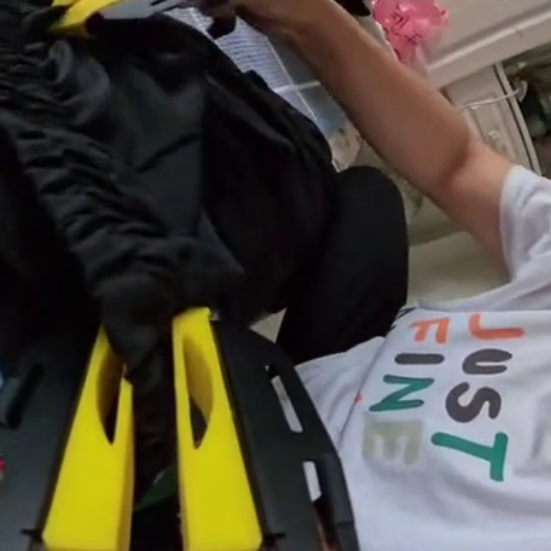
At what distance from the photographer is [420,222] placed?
1.98 metres

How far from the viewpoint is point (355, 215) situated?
624 mm

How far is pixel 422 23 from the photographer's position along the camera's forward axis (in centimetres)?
101.3

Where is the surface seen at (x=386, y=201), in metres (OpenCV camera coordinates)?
(0.184, -0.119, 0.651)

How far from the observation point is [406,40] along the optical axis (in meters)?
1.04

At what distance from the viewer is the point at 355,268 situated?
606mm

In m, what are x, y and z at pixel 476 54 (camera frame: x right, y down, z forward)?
(0.672, -0.681, 1.119)

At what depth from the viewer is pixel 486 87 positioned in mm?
1205

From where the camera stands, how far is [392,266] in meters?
0.64

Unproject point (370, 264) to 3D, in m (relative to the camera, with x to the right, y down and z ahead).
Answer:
(0.146, -0.018, 0.614)

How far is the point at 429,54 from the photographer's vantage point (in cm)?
117.3

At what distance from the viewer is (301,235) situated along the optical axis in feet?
1.70

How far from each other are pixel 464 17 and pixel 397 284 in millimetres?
987
